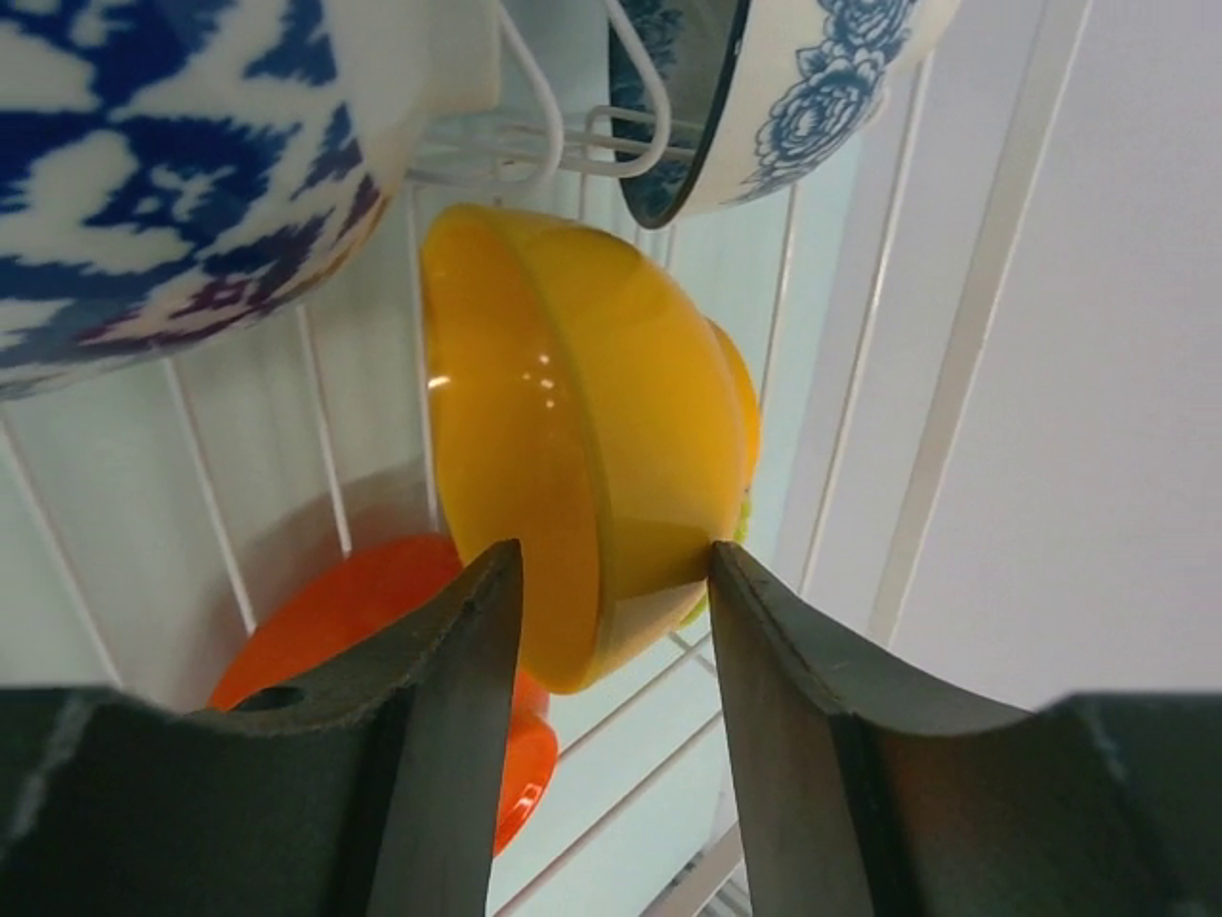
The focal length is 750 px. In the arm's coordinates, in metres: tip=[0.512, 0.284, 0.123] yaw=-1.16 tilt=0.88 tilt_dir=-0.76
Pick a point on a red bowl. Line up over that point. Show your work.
Red bowl: pixel (344, 593)
Where the gripper would land: (613, 548)
Error right in the image ≈ -0.025 m
Error up in the image ≈ -0.043 m
Image right, in the arm's axes = (cos(yaw), sin(yaw)) = (cos(-1.16), sin(-1.16)) = (0.399, -0.917)
Image up, in the arm's axes = (-sin(yaw), cos(yaw)) = (0.917, 0.399)
Move = error right * image right + error up * image up = -0.025 * (0.399, -0.917) + (-0.043) * (0.917, 0.399) = (-0.049, 0.006) m
Target = tip + move = (0.512, 0.284) + (-0.049, 0.006) = (0.463, 0.290) m
Length of the move = sqrt((-0.049)^2 + 0.006^2) = 0.049 m
Already lined up (within 0.02 m)? 0.049 >= 0.02, so no
